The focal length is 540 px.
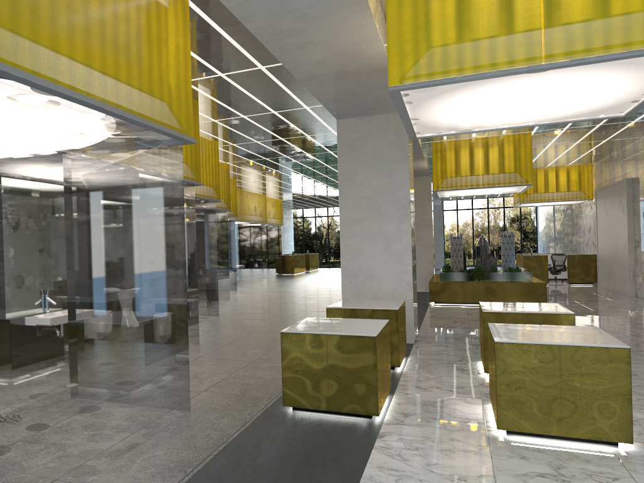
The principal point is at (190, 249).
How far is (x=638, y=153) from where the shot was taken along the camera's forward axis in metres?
19.8

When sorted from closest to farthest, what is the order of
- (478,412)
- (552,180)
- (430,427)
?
(430,427)
(478,412)
(552,180)

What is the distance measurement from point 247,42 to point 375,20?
8.40 feet

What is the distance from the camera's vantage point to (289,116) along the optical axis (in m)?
14.8

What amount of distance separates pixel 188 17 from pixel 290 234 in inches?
1810

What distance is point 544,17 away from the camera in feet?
18.3

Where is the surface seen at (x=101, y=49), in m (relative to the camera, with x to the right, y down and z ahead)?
(-0.96, -2.15, 5.75)

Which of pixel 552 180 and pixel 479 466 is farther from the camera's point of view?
pixel 552 180

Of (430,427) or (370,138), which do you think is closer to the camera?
(430,427)

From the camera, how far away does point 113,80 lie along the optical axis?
5941 millimetres

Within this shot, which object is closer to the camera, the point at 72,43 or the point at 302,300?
the point at 72,43

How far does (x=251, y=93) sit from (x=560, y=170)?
2208cm

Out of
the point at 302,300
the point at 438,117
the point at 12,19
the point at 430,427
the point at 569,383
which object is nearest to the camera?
the point at 12,19

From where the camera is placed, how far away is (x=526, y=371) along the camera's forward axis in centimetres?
623

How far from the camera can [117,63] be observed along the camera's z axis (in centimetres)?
603

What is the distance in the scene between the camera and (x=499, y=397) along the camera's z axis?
6.35 meters

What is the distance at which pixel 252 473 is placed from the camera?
555 centimetres

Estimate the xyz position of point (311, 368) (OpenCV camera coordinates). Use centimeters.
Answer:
(163, 163, 734)

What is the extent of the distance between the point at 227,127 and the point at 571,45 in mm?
11048

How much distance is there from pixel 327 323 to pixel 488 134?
1385cm

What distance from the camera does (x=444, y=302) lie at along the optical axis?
64.1 ft

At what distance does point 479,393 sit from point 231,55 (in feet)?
23.2

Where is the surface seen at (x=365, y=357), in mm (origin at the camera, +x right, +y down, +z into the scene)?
(2272, 1411, 7020)
